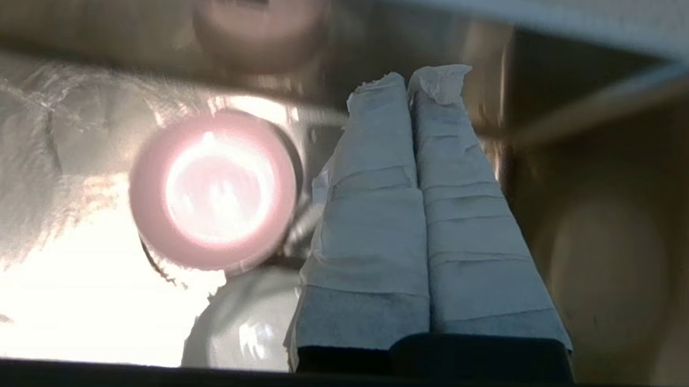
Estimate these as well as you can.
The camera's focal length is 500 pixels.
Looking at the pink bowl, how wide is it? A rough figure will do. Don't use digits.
Thirteen centimetres.
